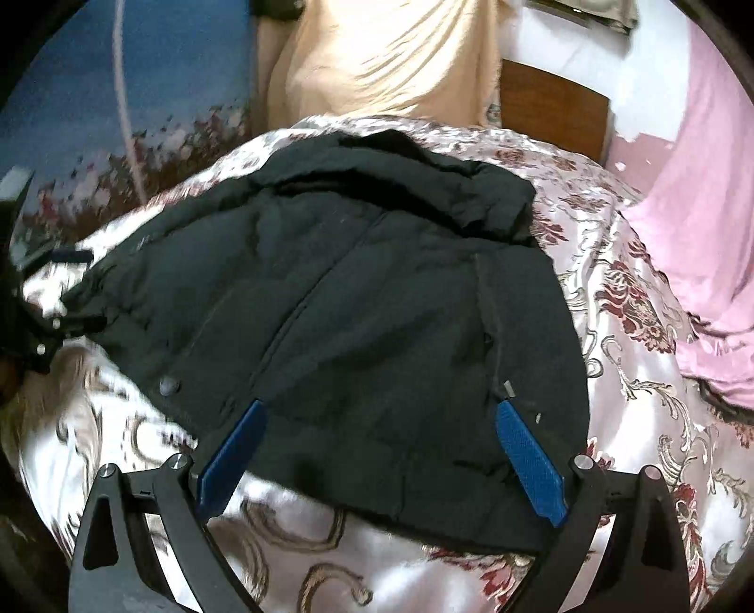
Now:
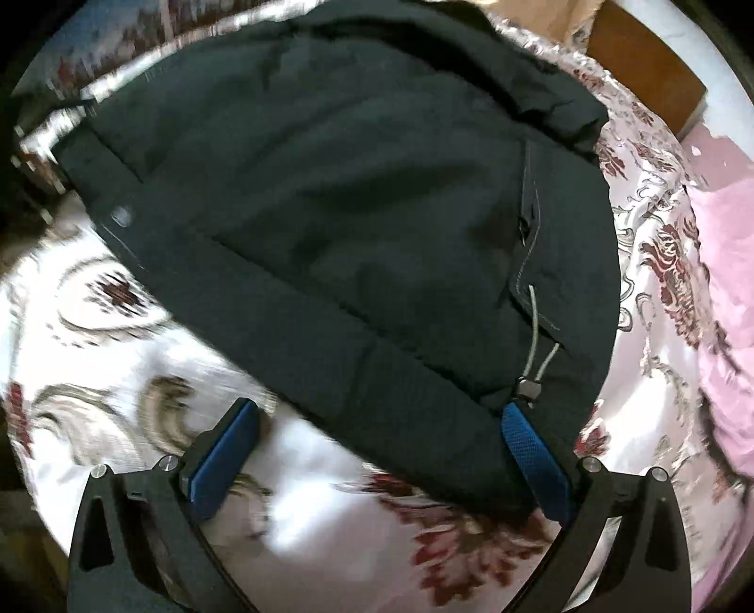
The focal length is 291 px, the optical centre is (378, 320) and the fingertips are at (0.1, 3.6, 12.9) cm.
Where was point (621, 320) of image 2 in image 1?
[591, 370]
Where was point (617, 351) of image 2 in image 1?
[594, 396]
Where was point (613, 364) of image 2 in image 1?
[594, 406]
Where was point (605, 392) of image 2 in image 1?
[593, 431]
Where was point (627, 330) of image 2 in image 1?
[600, 375]
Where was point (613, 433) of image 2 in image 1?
[615, 456]
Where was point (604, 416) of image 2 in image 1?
[603, 448]
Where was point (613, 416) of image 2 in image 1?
[610, 444]
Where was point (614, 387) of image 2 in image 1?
[601, 421]
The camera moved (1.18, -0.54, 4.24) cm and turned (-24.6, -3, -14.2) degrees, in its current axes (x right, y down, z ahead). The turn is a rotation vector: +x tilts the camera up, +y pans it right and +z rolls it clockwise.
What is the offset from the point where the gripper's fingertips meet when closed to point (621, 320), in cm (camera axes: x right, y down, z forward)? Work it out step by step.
Same point in image 1: (591, 370)
Lens distortion: too large to triangulate
Depth by eye ~ 18.5 cm
Right of the camera ~ 20.9 cm
Down from the camera ~ 0.0 cm
From the fingertips = (right, down, depth) - fingertips = (20.9, 0.0, 18.5) - (0.1, 3.6, 12.9) = (20.8, -3.6, 5.6) cm
Between the fingers? no
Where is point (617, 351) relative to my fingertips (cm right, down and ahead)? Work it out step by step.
Same point in image 1: (594, 396)
Lens distortion: too large to triangulate
Depth by eye ~ 17.5 cm
Right of the camera ~ 19.4 cm
Down from the camera ~ 2.5 cm
From the fingertips = (right, down, depth) - fingertips = (19.4, 2.5, 17.5) - (0.1, 3.6, 12.9) = (19.3, -1.1, 4.6) cm
Between the fingers? no
